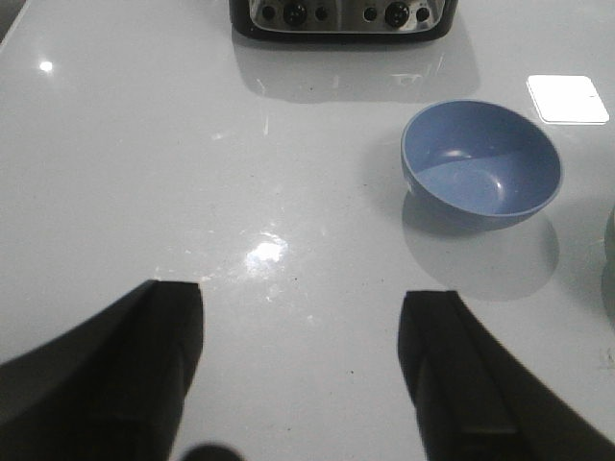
[INFO] range offset the spot at pixel column 535, row 22 behind the spot at pixel column 164, row 247: 21.1 cm
[INFO] farther item, the spot at pixel column 143, row 165 vs the spot at pixel column 522, row 327: The spot at pixel column 143, row 165
[INFO] the spot at pixel column 578, row 314 depth (from camera): 37.9 cm
[INFO] the spot at pixel column 69, row 321 observed depth: 36.8 cm
[INFO] range to the spot at pixel column 389, row 320: 37.3 cm
[INFO] range the spot at pixel column 389, row 320 to the spot at pixel column 535, row 22: 47.3 cm
